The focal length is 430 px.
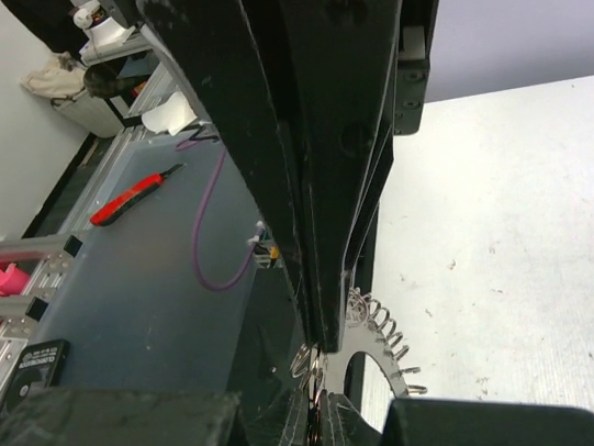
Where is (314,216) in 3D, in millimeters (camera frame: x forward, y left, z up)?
(114, -5, 2)

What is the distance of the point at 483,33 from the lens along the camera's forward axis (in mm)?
624

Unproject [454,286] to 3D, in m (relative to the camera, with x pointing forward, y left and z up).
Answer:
(0.470, -0.173, -0.069)

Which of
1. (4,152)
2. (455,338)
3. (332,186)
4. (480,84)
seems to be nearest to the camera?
(332,186)

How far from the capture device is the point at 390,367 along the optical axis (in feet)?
0.733

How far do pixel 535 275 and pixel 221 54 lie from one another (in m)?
0.450

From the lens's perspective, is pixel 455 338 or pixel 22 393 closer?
pixel 455 338

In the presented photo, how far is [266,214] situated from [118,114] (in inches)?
70.07

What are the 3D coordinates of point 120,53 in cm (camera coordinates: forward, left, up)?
(122.6, 50.2, 48.2)

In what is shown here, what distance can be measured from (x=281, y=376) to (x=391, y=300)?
0.148m

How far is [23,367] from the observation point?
0.607 meters

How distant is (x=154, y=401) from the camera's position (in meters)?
0.040

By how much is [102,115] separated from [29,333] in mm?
1945

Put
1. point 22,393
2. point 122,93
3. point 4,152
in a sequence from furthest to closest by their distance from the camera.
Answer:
point 4,152, point 122,93, point 22,393

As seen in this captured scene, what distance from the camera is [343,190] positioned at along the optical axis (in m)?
0.109

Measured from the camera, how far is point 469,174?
55.2cm

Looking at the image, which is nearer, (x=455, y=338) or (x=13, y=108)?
(x=455, y=338)

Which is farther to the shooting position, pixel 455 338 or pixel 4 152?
pixel 4 152

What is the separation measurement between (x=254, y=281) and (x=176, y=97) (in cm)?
55.6

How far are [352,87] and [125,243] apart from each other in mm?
698

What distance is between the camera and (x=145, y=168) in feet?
2.733

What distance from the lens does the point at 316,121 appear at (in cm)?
9.8

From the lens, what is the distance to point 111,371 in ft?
1.884
